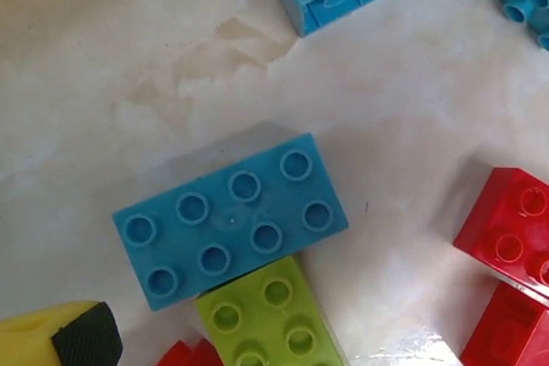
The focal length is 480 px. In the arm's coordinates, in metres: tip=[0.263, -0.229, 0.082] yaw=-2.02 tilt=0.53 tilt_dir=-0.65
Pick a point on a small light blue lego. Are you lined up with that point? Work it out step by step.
Small light blue lego: at (207, 231)
Where the gripper would land: (326, 267)
Offset right in the image ≈ -0.036 m
Offset up in the image ≈ 0.013 m
Image right, in the arm's axes = (cos(yaw), sin(yaw)) = (cos(-2.02), sin(-2.02)) = (-0.434, -0.901)
Image up, in the arm's axes = (-sin(yaw), cos(yaw)) = (0.901, -0.434)
Move = offset right × image right + offset up × image up = -0.036 × (-0.434, -0.901) + 0.013 × (0.901, -0.434) = (0.027, 0.027) m
Target = tip + move = (0.263, -0.229) + (0.027, 0.027) = (0.290, -0.202) m
Length of the move = √(0.027² + 0.027²) = 0.038 m
Lined up (within 0.02 m)? 0.038 ≥ 0.02, so no
